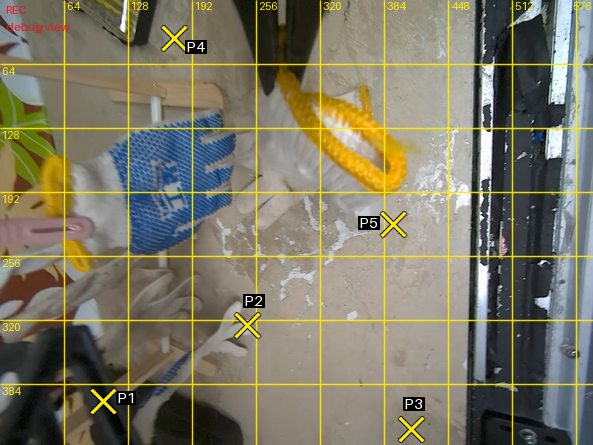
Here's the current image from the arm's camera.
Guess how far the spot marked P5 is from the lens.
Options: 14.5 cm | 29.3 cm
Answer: 29.3 cm
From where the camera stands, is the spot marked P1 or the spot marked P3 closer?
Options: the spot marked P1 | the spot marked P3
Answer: the spot marked P1
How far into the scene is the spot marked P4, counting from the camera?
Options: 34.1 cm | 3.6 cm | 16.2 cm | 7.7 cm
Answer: 34.1 cm
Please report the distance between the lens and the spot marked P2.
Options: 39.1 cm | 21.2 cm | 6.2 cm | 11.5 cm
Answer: 39.1 cm
